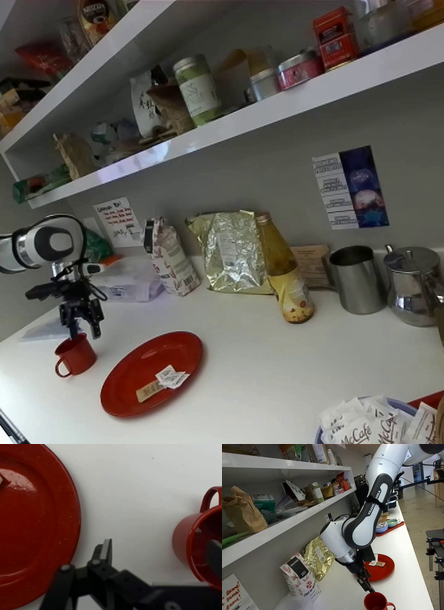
The distance from the camera to the surface at (x=197, y=475) comes out to 24 centimetres.
The estimated distance from the glossy red mug located at (x=182, y=536) to the surface at (x=197, y=475) is 11 centimetres.
Of the two, the glossy red mug located at (x=182, y=536) and the surface at (x=175, y=477), the farther is the surface at (x=175, y=477).
Looking at the surface at (x=184, y=526) and the surface at (x=99, y=512), the camera sits closer to the surface at (x=184, y=526).
The surface at (x=113, y=579) and the surface at (x=207, y=532) differ in depth, and the closer of them is the surface at (x=113, y=579).
The z-distance from the camera to the surface at (x=205, y=580) is 16 centimetres.
